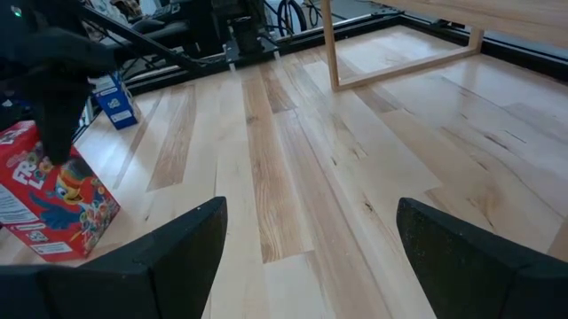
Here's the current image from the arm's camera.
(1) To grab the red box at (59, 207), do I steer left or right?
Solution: Left.
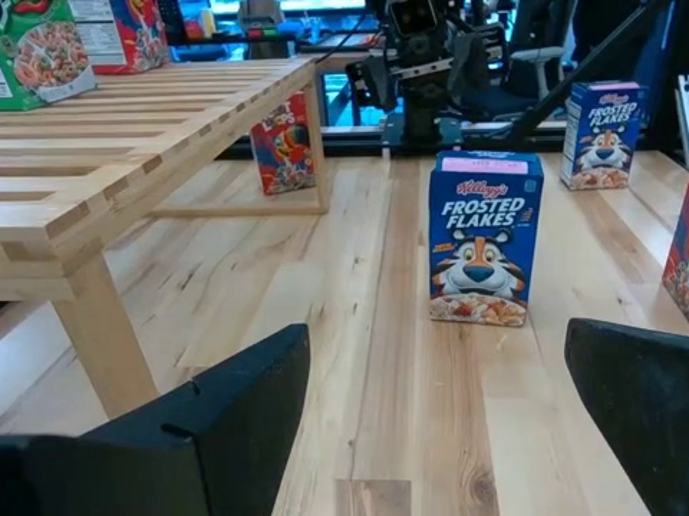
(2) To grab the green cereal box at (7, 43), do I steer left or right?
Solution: Left.
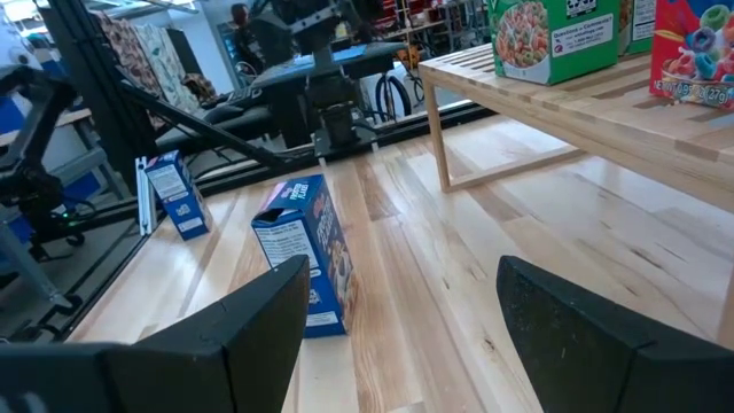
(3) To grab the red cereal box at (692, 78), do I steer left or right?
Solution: Right.
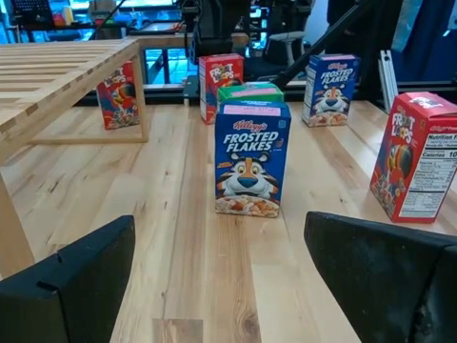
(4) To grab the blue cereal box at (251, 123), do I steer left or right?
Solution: Right.
